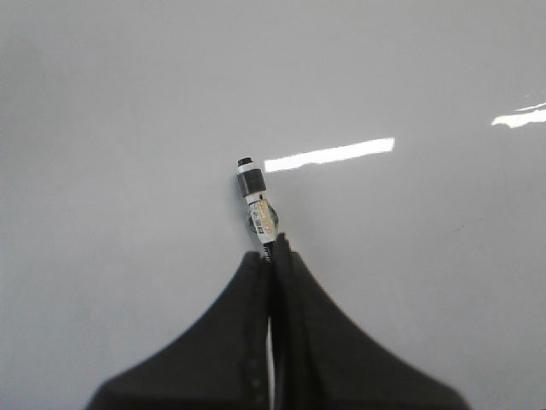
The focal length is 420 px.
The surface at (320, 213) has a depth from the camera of 41.6 cm.
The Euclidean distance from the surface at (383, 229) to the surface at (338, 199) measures 5.5 cm.
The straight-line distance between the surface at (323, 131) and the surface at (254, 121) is 7.0 cm.
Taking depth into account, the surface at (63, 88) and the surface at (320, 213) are 27.5 cm apart.
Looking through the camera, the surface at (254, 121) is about 41.5 cm away.
